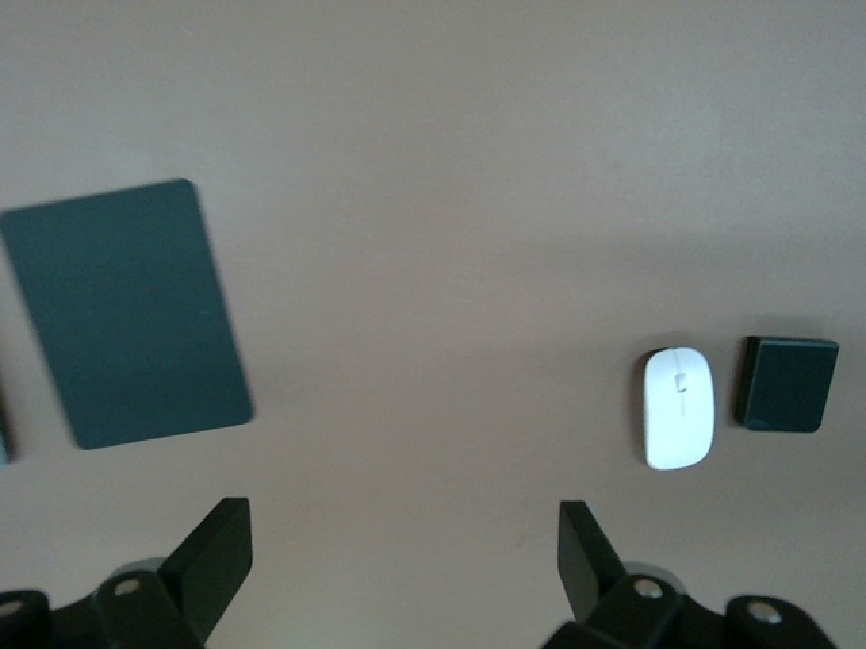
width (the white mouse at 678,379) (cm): 6
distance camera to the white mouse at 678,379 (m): 0.44
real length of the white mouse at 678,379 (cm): 11
